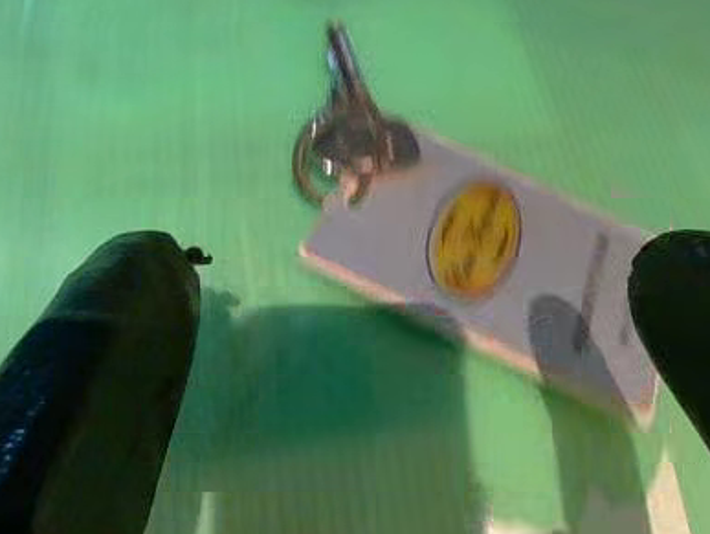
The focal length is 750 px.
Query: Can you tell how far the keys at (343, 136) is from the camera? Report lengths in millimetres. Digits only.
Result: 168
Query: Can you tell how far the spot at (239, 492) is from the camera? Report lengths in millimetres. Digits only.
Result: 130
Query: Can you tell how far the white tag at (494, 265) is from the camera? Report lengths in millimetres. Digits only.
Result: 157
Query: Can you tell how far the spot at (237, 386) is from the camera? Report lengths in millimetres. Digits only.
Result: 138
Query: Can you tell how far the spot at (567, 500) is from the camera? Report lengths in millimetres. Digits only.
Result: 137
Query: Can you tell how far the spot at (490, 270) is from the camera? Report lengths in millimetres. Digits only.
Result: 156
